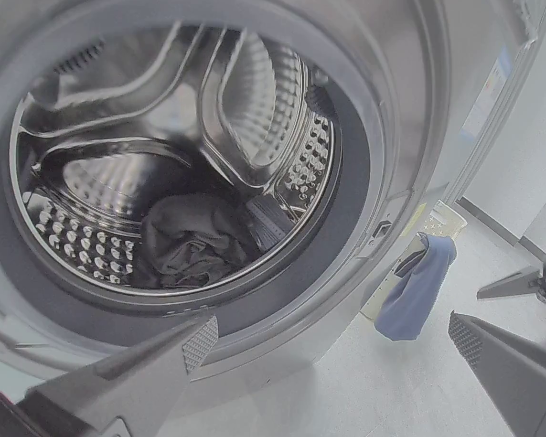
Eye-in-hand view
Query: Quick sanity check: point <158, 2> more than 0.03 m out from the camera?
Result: yes
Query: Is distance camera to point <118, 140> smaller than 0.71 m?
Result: yes
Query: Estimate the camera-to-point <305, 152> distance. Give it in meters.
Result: 0.496
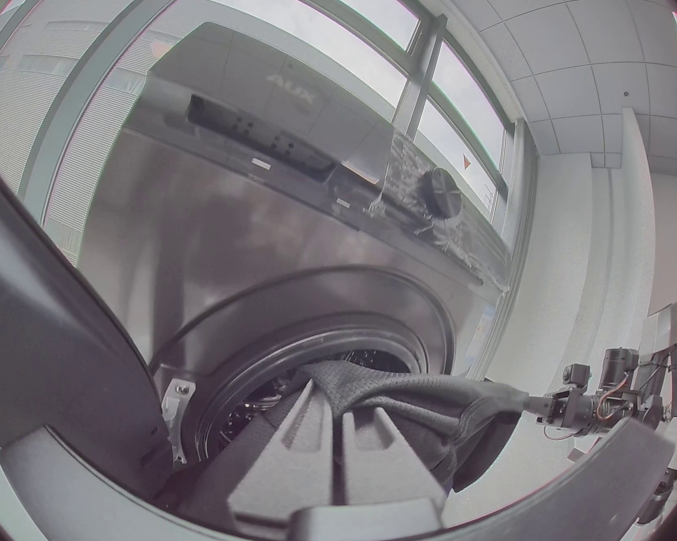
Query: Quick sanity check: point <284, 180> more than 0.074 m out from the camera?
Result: yes
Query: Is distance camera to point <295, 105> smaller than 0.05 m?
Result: no
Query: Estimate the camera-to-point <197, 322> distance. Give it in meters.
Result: 0.145
